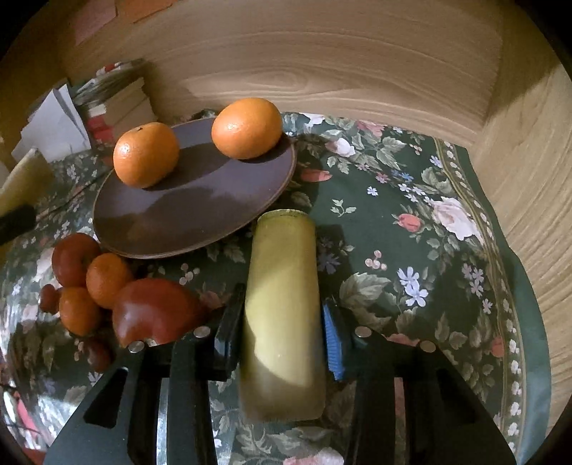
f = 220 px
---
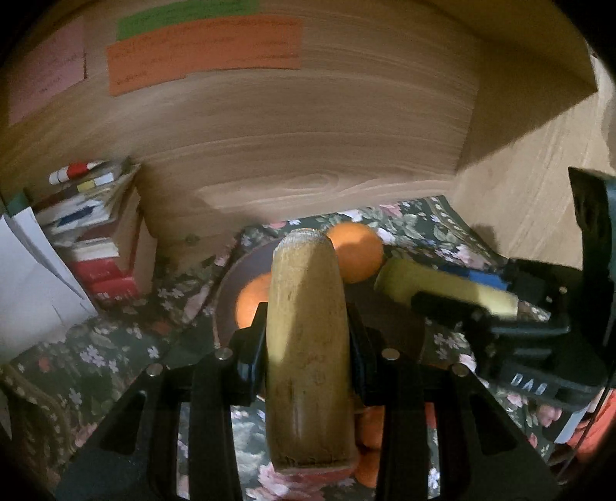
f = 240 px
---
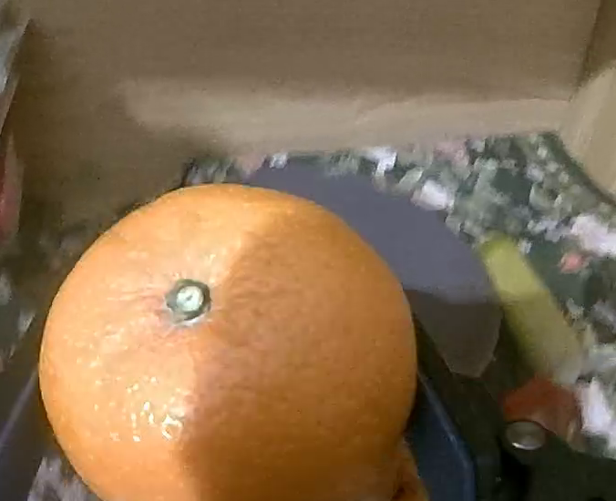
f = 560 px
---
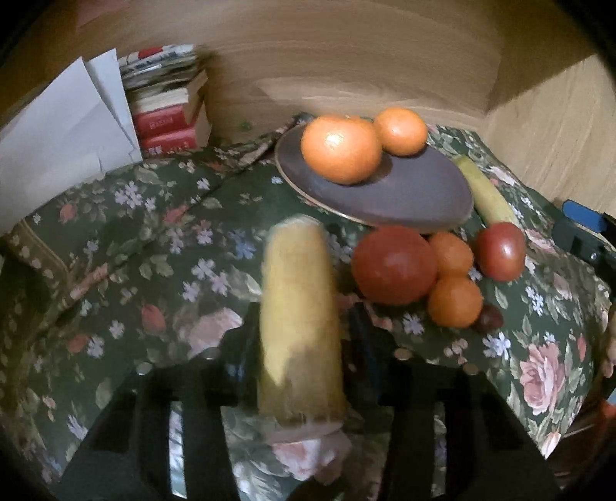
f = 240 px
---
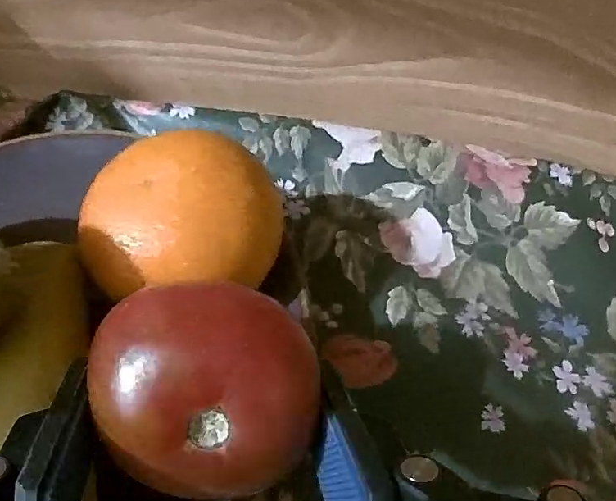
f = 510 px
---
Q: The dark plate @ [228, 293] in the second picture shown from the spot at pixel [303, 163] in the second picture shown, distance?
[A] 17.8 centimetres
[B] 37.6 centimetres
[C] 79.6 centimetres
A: A
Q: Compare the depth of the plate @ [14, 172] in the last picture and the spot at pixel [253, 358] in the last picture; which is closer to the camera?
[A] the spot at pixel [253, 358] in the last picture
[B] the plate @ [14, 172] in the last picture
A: A
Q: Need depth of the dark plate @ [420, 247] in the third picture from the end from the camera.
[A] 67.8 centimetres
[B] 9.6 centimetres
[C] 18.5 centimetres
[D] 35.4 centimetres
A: D
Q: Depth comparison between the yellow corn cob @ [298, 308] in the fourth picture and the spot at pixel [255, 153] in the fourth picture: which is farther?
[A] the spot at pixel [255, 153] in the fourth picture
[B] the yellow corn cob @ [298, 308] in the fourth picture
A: A
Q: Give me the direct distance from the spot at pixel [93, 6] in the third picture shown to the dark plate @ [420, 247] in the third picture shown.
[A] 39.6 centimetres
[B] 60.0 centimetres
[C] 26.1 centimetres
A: C
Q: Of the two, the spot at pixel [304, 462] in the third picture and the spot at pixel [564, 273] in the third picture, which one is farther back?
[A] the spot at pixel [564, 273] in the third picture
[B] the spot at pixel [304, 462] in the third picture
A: A
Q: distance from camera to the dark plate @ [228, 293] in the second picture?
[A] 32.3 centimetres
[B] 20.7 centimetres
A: B
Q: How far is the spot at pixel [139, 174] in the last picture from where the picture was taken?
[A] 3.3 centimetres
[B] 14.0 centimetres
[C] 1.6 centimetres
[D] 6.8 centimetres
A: B
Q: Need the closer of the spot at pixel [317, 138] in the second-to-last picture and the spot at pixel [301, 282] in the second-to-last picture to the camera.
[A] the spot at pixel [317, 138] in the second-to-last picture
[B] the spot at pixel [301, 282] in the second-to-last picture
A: B
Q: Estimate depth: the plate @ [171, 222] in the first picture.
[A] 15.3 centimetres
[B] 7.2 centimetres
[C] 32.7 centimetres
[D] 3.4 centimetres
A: A
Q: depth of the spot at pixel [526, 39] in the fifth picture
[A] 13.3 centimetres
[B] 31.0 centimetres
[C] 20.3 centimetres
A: C
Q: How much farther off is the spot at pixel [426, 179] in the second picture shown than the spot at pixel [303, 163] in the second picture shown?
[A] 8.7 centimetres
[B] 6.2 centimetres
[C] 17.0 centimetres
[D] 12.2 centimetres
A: A
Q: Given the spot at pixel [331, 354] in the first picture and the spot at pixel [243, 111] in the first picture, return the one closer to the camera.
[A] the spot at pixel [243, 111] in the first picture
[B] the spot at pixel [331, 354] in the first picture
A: B
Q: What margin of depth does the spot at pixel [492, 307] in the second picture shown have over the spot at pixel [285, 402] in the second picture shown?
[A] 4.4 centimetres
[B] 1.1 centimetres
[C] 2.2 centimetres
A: A
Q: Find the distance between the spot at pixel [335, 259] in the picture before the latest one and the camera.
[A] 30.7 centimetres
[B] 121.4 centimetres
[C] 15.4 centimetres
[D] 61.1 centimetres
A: C
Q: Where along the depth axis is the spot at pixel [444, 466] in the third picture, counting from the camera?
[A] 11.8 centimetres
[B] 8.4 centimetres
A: B
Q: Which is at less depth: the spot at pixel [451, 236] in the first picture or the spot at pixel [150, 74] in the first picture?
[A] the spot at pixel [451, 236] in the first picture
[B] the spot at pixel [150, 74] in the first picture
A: A
